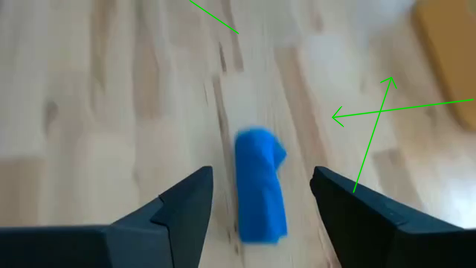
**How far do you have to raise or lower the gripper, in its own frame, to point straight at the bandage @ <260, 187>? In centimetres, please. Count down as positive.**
6.8

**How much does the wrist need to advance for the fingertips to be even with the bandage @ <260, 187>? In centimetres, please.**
9.6

